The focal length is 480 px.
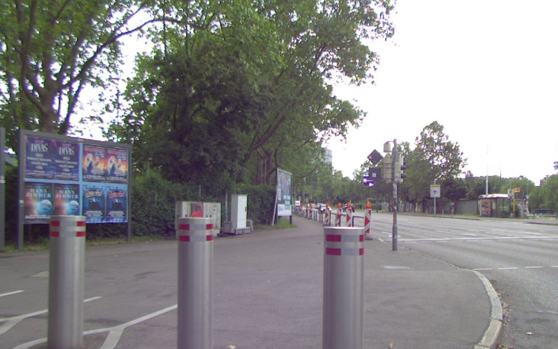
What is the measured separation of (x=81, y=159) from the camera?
16563 millimetres

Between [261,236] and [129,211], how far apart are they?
214 inches

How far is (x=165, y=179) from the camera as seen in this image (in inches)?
817

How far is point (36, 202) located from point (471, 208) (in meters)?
66.8

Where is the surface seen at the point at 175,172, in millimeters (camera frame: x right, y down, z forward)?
(-4861, -59, 23448)

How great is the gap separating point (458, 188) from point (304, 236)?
53413 millimetres

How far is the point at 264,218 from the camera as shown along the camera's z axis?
28.3 meters

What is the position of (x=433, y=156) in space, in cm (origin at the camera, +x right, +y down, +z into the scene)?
(2408, -271, 7275)

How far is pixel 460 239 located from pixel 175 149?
13.1 metres

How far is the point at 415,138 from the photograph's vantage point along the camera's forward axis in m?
76.8

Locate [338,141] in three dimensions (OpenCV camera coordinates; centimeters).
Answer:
(588, -305, 4695)

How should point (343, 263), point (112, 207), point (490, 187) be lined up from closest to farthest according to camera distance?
1. point (343, 263)
2. point (112, 207)
3. point (490, 187)

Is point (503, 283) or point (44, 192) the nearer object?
point (503, 283)

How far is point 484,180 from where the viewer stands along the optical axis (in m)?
61.2

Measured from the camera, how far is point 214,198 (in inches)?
905

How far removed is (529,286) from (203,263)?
6.96 m

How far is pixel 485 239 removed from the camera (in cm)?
1955

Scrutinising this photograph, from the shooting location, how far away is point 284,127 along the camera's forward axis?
1185 inches

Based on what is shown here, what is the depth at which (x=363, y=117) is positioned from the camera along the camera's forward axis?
39097mm

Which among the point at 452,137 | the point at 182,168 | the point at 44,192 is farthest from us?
the point at 452,137

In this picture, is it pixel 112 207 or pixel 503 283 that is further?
pixel 112 207

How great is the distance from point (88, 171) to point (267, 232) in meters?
8.71
